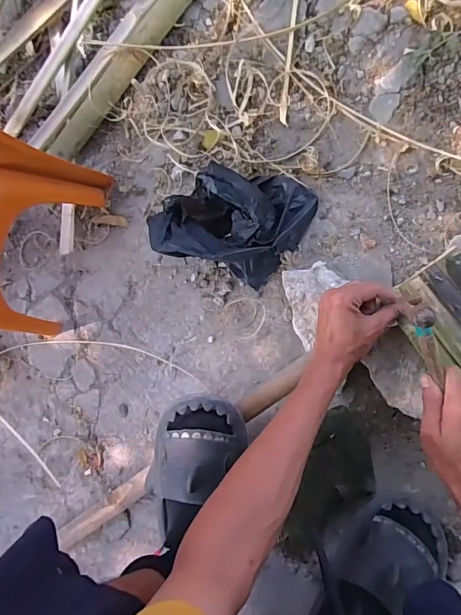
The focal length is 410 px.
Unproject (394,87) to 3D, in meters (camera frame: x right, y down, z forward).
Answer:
(0.249, -0.334, 0.619)

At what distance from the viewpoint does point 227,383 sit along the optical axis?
663 millimetres

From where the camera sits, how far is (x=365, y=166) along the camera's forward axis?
2.092 ft

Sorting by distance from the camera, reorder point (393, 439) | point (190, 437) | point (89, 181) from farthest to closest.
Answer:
point (89, 181), point (393, 439), point (190, 437)

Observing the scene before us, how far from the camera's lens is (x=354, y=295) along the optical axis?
507 millimetres

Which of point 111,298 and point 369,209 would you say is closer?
point 369,209

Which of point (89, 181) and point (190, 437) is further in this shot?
point (89, 181)

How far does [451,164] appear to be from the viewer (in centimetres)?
61.1

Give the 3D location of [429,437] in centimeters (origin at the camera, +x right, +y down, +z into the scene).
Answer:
(22.5, 14.8, 46.2)

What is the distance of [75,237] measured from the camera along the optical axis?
72.6 cm

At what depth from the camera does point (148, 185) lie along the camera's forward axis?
710 millimetres

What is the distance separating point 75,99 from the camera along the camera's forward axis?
0.715 metres

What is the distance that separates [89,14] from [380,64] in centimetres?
50.0

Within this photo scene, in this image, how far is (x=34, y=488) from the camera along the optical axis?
2.391ft

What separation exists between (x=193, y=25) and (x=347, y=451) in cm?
72.2

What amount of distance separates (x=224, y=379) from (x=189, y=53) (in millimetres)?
543

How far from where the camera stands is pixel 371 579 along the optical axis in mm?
533

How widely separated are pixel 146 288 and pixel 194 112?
0.305 m

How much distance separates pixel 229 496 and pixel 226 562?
0.188ft

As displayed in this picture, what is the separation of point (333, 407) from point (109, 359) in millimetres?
380

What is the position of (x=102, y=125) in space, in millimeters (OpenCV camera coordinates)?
(-228, -325, 726)

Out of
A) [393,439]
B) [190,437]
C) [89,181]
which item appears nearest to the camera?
[190,437]

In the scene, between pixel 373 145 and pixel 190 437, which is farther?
pixel 373 145
